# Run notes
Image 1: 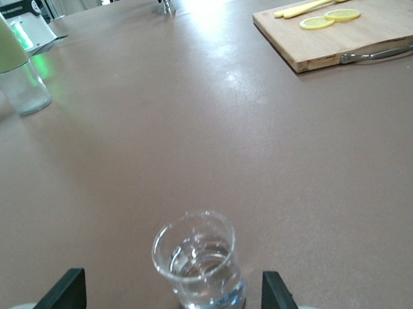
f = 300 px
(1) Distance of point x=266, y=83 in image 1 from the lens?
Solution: Roughly 44.1 centimeters from the viewpoint.
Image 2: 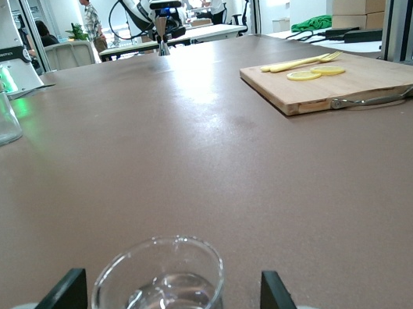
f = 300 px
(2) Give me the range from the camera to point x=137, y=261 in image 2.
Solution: Approximately 16.5 centimeters.
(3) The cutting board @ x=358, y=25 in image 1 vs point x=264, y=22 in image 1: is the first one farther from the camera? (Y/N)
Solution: N
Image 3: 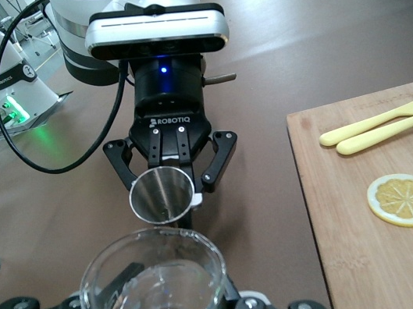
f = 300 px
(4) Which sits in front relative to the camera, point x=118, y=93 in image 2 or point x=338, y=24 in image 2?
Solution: Point x=118, y=93 in image 2, I think.
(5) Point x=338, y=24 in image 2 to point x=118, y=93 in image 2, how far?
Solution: It's about 93.5 centimeters.
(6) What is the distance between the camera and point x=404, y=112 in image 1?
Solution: Approximately 31.7 centimeters.
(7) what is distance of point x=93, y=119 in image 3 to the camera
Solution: It's roughly 72.3 centimeters from the lens.
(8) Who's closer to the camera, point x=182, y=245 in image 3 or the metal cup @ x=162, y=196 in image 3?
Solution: That would be point x=182, y=245 in image 3.
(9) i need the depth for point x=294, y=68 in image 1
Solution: Maybe 45.1 centimeters.
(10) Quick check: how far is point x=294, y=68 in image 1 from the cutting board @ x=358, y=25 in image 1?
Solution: About 14.5 centimeters apart.
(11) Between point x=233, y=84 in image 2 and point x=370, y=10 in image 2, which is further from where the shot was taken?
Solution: The farther one is point x=370, y=10 in image 2.
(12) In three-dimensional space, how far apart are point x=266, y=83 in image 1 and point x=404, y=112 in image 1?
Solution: The distance is about 18.0 centimeters.
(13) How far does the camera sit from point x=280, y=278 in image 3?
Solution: 27.6 centimeters.
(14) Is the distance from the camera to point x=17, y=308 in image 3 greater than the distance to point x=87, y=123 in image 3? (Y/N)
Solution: N
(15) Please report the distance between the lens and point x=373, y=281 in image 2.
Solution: It's roughly 16.2 centimeters from the lens.
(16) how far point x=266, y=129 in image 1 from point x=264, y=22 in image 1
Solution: ~36.1 centimeters
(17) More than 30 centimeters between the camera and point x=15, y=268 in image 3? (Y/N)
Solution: Y
